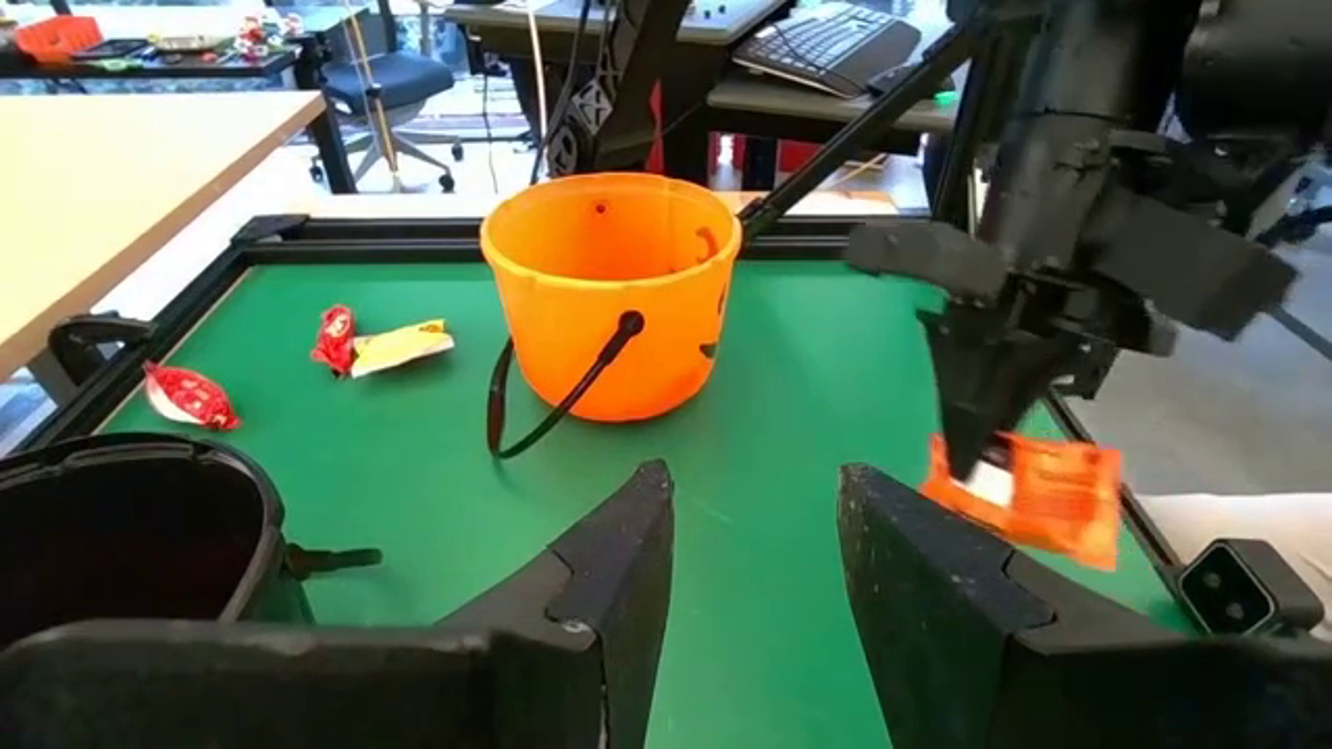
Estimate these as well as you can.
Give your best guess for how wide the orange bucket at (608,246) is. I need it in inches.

I'd say 5.8 inches.

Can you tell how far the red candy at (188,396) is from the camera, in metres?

The depth is 0.495 metres.

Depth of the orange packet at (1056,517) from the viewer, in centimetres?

The depth is 29.0 centimetres.

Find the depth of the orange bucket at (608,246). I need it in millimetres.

It's 560 millimetres away.

